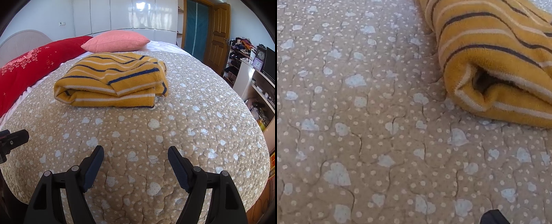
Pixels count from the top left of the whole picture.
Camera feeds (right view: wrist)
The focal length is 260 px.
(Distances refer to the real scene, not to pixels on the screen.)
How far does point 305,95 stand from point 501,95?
159 millimetres

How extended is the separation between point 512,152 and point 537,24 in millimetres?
159

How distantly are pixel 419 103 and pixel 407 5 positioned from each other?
19.8 centimetres

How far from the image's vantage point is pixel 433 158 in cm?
18.2

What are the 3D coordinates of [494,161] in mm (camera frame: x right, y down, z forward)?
(61, 36, 189)

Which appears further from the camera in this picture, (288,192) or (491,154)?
(491,154)

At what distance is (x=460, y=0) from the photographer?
213 millimetres

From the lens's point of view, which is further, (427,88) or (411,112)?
(427,88)

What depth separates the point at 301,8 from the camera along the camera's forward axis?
31.3 cm

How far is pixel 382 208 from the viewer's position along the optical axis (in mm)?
149

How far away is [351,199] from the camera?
149 millimetres

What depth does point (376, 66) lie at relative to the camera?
0.244 m

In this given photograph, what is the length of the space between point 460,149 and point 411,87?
0.244ft

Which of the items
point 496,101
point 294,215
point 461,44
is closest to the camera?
point 294,215

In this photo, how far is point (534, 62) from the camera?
18.9cm

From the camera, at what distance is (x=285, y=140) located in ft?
0.553

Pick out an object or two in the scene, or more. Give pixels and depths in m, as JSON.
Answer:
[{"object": "beige heart-print quilt", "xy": [332, 127], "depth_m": 0.184}]

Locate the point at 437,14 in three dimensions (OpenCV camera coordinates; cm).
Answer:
(2.3, -8.7, 22.1)
